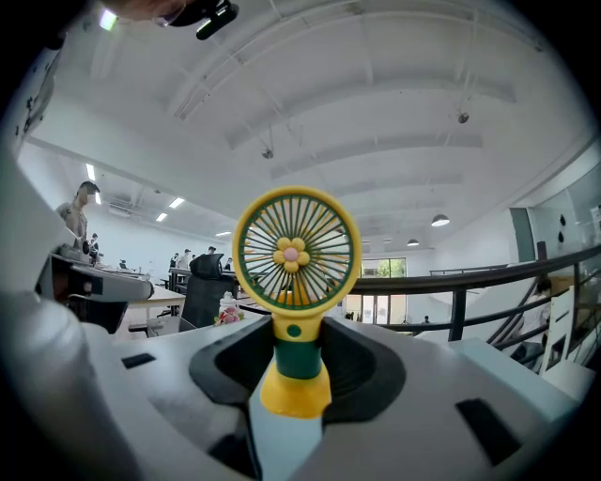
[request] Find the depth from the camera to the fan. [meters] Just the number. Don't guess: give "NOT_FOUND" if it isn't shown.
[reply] 0.07
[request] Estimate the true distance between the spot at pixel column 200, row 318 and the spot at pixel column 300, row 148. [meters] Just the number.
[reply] 3.18
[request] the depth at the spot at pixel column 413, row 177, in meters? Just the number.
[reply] 3.03
